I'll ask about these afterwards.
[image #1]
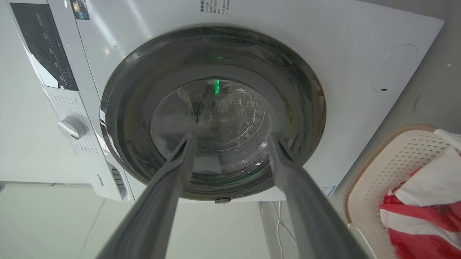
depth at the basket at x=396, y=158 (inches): 14
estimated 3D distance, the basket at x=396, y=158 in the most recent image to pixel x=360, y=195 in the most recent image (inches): 5
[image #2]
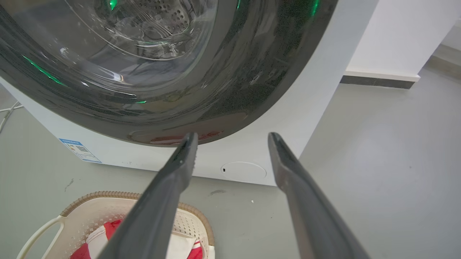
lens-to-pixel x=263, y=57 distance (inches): 7
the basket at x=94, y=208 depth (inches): 14
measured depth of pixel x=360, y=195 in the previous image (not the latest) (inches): 17
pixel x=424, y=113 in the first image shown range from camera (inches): 15
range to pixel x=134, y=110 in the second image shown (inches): 12
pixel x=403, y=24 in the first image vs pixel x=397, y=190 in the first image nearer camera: pixel x=403, y=24 in the first image
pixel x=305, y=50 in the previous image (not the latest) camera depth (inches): 14
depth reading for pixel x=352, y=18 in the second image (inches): 7
